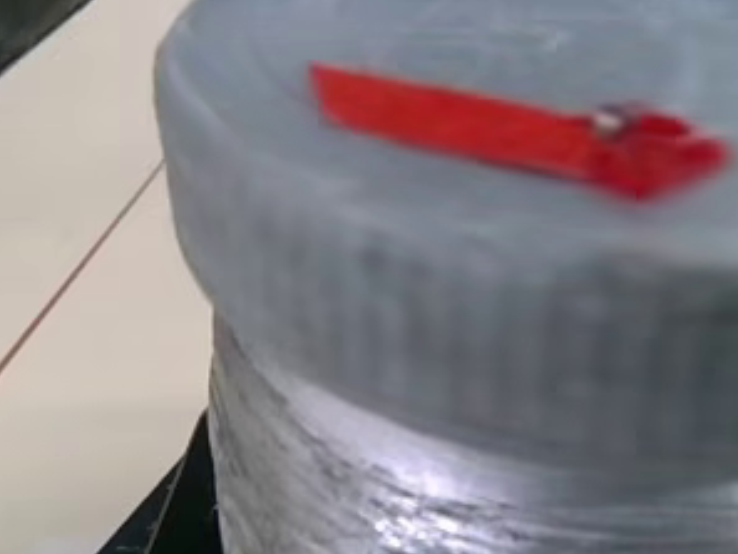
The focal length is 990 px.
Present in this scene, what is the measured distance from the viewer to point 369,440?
54 mm

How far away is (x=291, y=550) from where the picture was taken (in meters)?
0.058

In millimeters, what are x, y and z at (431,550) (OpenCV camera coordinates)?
(3, 15, 54)

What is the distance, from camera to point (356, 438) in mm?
54

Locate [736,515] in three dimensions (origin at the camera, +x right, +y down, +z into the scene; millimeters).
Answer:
(20, 13, 51)

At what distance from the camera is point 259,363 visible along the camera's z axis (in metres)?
0.057

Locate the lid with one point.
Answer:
[677,165]

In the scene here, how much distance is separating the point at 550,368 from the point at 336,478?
14mm

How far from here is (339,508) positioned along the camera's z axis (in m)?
0.055

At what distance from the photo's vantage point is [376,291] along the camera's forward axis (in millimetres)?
52

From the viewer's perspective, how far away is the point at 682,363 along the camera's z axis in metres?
0.049

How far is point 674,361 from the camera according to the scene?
49 millimetres
